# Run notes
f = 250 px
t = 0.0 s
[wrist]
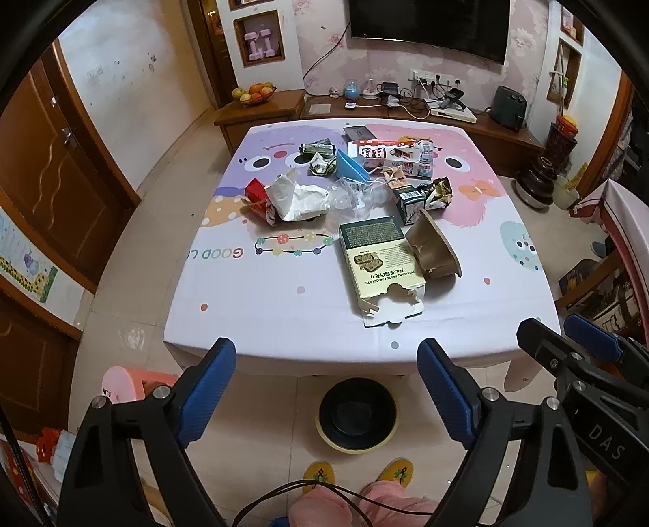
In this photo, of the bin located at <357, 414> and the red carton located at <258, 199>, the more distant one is the bin.
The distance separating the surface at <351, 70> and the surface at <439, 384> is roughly 1849 mm.
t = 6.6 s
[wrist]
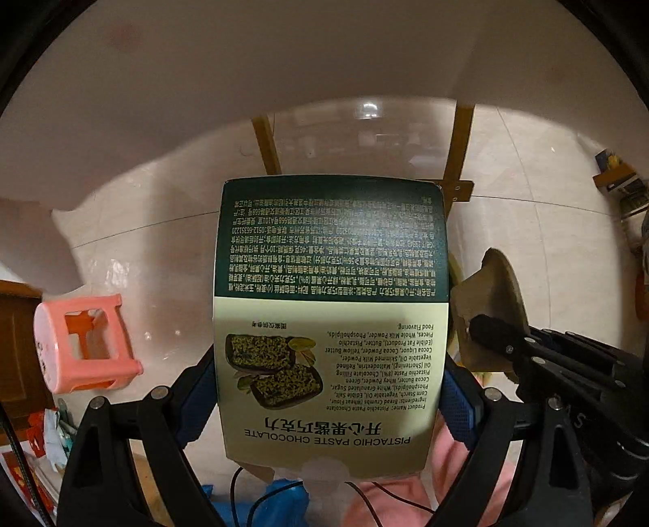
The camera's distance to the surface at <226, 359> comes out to 84 mm.
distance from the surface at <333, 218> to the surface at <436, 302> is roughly 47 mm
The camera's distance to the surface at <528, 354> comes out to 86 mm.
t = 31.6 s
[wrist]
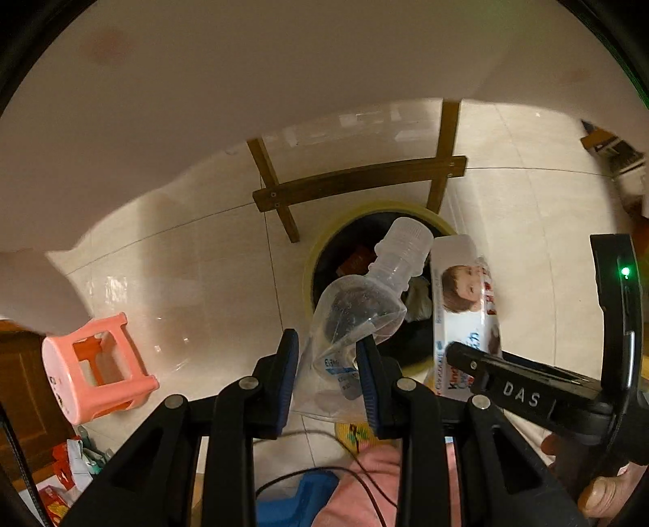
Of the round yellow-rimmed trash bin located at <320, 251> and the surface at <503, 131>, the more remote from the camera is the surface at <503, 131>.
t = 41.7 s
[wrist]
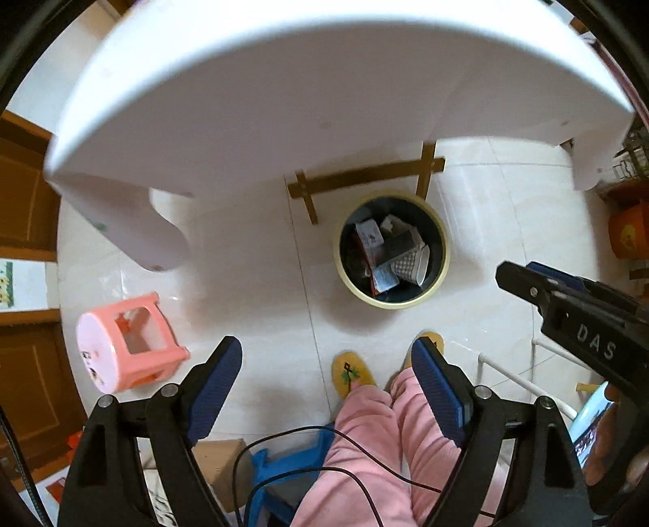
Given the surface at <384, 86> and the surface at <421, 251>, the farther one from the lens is the surface at <421, 251>.
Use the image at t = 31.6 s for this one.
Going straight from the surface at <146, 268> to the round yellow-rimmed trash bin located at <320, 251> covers 617 mm.
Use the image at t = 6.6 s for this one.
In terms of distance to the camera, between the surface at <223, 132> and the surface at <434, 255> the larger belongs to the surface at <223, 132>.
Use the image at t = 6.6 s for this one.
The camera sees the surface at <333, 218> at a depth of 88 mm.
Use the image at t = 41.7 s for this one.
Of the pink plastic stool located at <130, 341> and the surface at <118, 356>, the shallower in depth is the surface at <118, 356>.
